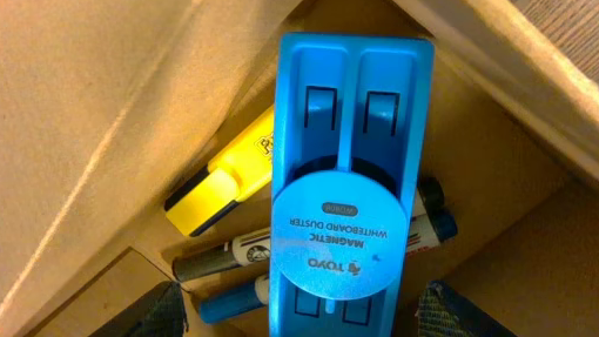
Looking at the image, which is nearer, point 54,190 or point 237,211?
point 54,190

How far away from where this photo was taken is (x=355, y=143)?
0.441 ft

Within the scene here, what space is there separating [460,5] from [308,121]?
0.250ft

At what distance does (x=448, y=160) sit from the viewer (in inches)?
6.54

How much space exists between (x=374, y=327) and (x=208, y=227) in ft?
0.29

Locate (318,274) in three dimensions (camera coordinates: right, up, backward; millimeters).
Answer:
(8, -40, -147)

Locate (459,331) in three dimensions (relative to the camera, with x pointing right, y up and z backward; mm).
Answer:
(30, -31, -71)

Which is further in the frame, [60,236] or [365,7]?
[365,7]

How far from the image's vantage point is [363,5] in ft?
0.50

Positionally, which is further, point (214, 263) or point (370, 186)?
point (214, 263)

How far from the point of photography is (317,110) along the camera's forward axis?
13.5cm

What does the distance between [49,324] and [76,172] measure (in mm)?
115

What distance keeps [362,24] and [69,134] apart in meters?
0.12

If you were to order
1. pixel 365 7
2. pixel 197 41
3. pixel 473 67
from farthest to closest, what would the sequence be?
pixel 365 7 > pixel 473 67 > pixel 197 41

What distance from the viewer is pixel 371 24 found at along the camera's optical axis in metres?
0.15

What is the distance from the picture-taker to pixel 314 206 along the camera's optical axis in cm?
13.8

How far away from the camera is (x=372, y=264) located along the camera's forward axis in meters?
0.14

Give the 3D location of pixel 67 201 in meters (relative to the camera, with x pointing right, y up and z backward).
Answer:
(-0.054, -0.008, -0.090)

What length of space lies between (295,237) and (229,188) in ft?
0.15

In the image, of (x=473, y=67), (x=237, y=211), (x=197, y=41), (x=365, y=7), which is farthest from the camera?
(x=237, y=211)

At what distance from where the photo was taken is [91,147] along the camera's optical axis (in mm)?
83

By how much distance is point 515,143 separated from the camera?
0.16 m

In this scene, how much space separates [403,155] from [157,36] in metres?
0.09
